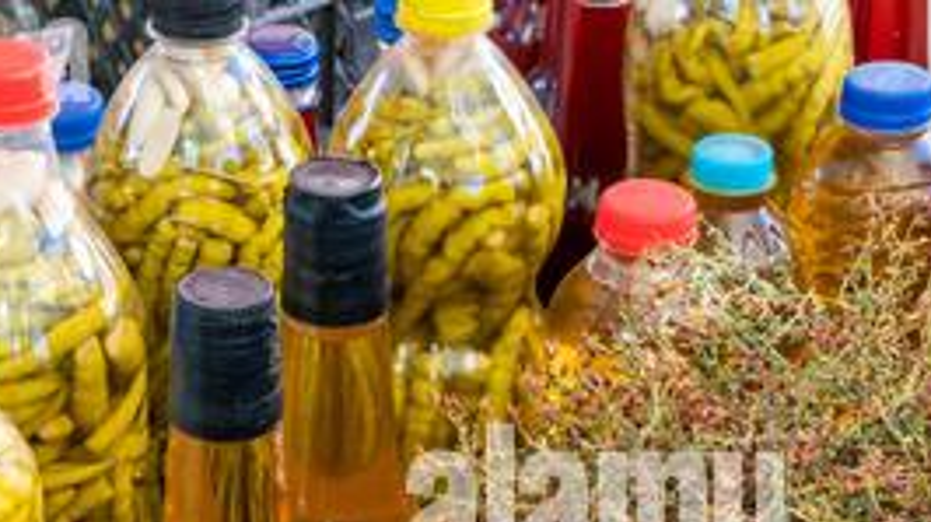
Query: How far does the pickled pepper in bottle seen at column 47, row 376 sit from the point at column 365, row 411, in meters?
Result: 0.099 m.
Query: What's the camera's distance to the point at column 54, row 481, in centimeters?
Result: 125.7 cm.
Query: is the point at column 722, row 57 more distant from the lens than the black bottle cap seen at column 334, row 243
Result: Yes.
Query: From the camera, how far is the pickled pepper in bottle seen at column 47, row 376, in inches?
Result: 48.7 in.
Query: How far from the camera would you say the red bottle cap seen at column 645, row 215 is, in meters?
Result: 1.290 m.
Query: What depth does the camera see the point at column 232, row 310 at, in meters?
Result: 1.144 m.
